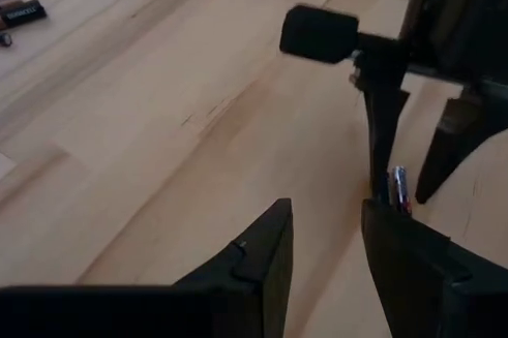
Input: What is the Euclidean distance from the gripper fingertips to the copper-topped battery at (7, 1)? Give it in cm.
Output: The separation between the fingertips and the copper-topped battery at (7, 1) measures 35.3 centimetres.
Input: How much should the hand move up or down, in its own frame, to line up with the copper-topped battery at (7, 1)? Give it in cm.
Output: In the gripper frame, the vertical correction needed to align with the copper-topped battery at (7, 1) is 8.3 centimetres up.
